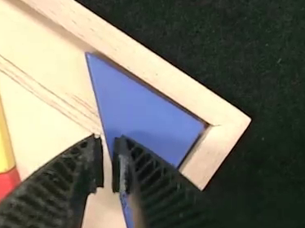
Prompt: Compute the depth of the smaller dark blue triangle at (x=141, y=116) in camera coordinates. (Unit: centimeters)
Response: 13.3 centimeters.

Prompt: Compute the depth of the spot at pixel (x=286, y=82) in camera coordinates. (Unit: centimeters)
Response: 14.2 centimeters.

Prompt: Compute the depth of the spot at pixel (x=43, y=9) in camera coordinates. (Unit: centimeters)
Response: 12.5 centimeters.

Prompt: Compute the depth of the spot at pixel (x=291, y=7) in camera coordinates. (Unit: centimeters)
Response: 13.8 centimeters.

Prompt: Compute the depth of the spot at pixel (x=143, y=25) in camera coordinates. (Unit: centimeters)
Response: 13.4 centimeters.

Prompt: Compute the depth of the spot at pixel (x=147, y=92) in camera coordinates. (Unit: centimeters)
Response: 13.3 centimeters.

